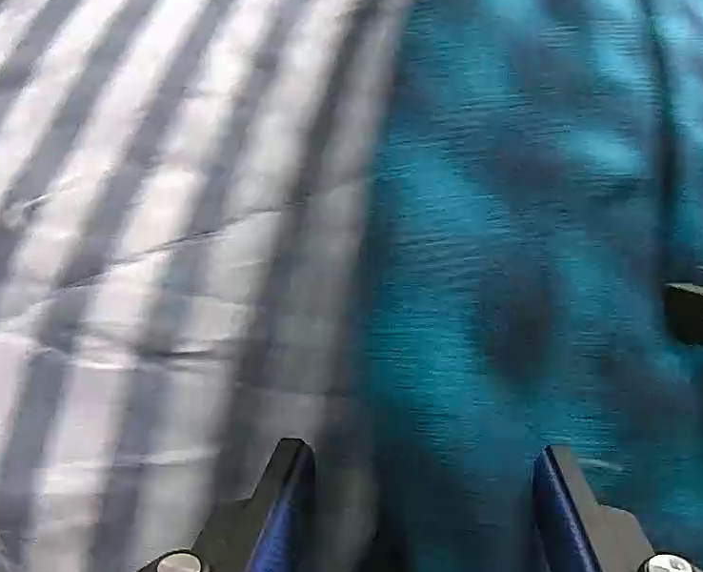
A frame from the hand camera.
Prompt: Distance from camera: which is greater, the surface at [205, 461] or the surface at [344, 83]? Answer in JSON.
Response: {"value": "surface at [344, 83]"}

Prompt: Distance from camera: which is greater, the surface at [337, 100] or the surface at [68, 328]? Answer in JSON.
Response: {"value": "surface at [337, 100]"}

Prompt: Distance from camera: which is greater, the surface at [133, 523] or the surface at [318, 219]? Answer in JSON.
Response: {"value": "surface at [318, 219]"}

Prompt: From the camera, how far is the surface at [34, 324] (millimetres)? Roughly is fine. Answer in JSON.
Response: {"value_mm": 117}

Prompt: How far off is the surface at [344, 83] from the surface at [133, 523] (millimetres)? Roughly is fine. Answer in JSON.
Response: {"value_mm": 137}

Prompt: how far apart the surface at [68, 328] and the surface at [34, 324]
Use millimetres. Roughly is fine. Answer in JSON.
Response: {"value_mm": 8}

